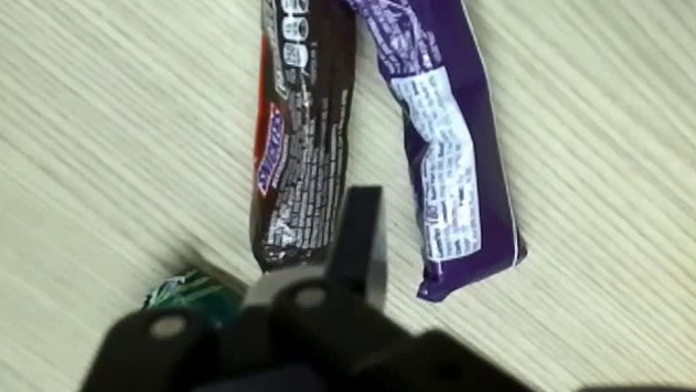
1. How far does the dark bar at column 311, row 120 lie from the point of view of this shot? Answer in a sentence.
The image puts the dark bar at column 311, row 120 at a depth of 0.264 m.
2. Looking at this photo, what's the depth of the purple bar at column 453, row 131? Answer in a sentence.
In this image, the depth of the purple bar at column 453, row 131 is roughly 0.261 m.
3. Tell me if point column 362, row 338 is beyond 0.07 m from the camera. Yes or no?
Yes
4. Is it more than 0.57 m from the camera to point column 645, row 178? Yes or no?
No
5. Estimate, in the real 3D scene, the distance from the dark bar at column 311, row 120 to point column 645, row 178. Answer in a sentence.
The distance from the dark bar at column 311, row 120 to point column 645, row 178 is 0.129 m.
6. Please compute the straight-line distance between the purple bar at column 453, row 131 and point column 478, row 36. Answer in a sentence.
The actual distance between the purple bar at column 453, row 131 and point column 478, row 36 is close to 0.040 m.
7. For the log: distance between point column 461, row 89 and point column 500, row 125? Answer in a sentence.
From point column 461, row 89 to point column 500, row 125 it is 0.038 m.
